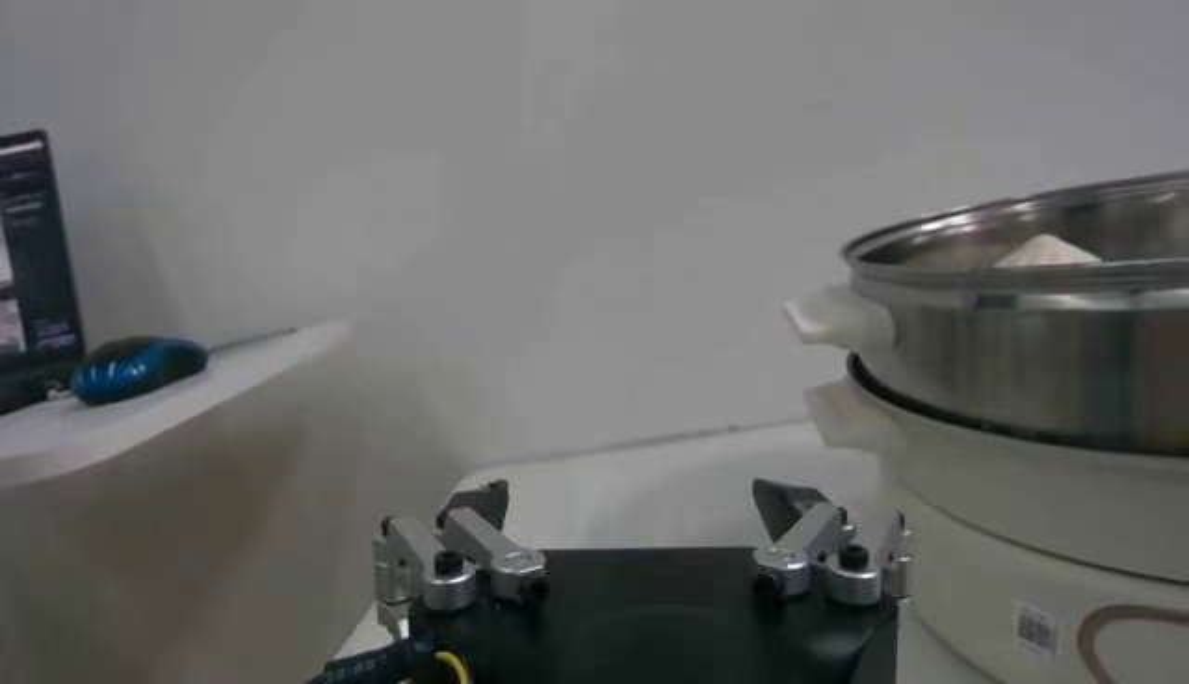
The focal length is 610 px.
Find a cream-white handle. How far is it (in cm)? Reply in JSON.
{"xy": [840, 318], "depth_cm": 31.7}
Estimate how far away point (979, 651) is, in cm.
30.4
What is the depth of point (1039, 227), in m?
0.431
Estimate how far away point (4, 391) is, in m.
0.526
